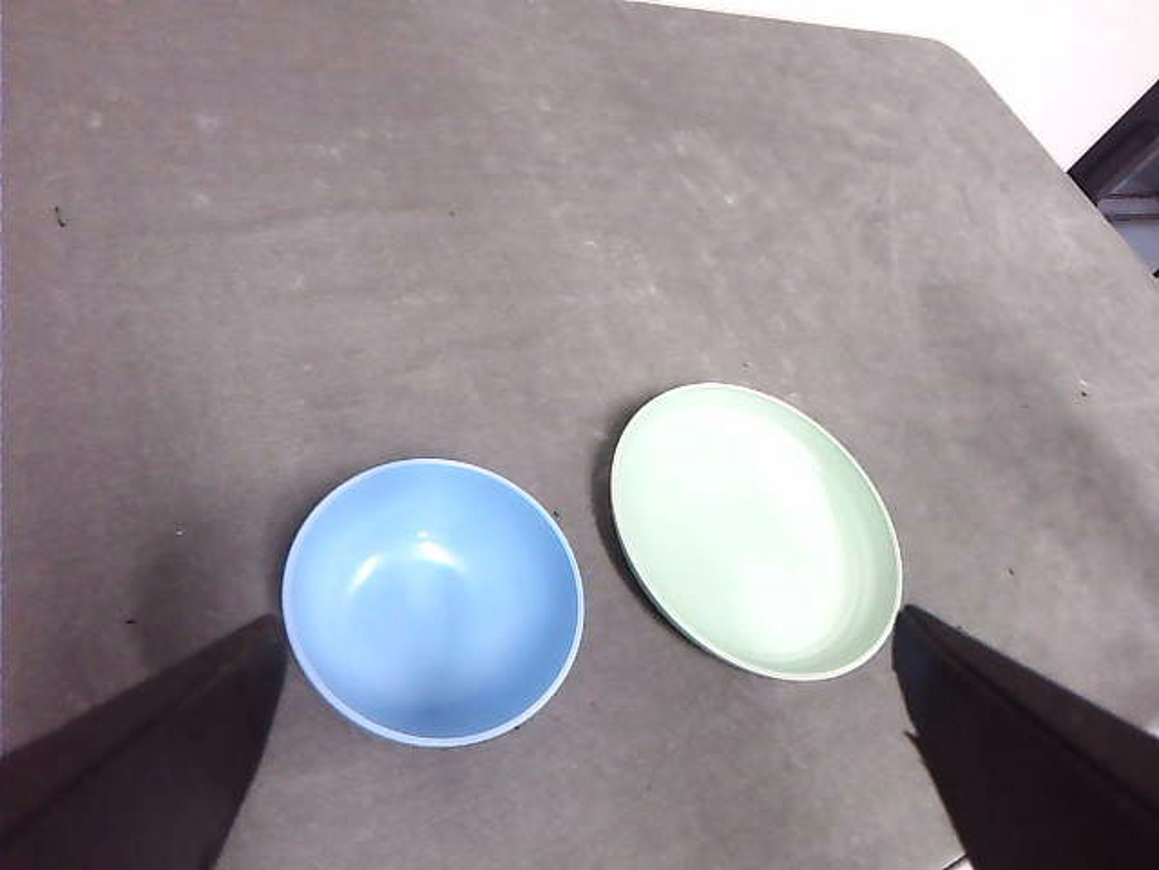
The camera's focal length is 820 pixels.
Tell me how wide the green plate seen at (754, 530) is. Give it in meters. 0.198 meters
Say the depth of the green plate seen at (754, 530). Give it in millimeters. 522 millimeters
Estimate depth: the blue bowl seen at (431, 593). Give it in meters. 0.420 meters
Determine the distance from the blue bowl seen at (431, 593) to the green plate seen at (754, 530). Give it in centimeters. 21.2 centimeters
